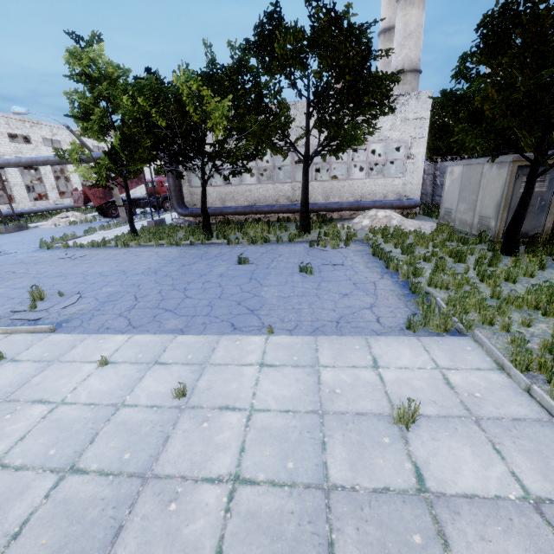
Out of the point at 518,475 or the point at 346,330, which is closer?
the point at 518,475

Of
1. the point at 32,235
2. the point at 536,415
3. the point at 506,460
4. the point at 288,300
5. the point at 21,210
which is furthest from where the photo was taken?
the point at 21,210

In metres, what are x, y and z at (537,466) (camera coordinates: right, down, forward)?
(2.87, 2.08, 3.04)

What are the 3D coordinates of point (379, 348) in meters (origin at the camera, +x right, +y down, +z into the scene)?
(1.94, 1.35, 5.23)

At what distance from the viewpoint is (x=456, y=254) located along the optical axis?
9.74 m

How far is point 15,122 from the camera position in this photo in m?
32.3

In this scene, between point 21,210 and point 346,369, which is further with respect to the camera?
point 21,210

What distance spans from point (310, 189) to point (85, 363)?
60.9ft

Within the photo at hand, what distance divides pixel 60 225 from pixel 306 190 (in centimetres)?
2239

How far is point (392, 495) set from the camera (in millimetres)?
2838

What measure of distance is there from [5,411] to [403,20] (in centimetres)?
3708

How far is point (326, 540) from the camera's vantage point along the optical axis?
251cm

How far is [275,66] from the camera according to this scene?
11.6 m

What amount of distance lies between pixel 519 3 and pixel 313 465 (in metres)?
11.8

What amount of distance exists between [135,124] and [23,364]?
43.5 feet

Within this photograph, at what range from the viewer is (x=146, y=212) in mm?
32594

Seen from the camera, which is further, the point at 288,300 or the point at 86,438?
the point at 288,300

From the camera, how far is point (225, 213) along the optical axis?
19.7m

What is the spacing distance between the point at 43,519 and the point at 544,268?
488 inches

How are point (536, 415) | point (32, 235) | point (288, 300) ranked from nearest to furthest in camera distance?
1. point (536, 415)
2. point (288, 300)
3. point (32, 235)

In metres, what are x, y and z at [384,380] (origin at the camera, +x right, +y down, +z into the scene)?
(1.72, 1.65, 4.41)

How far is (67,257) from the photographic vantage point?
13180 mm

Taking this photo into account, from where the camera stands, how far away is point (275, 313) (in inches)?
266
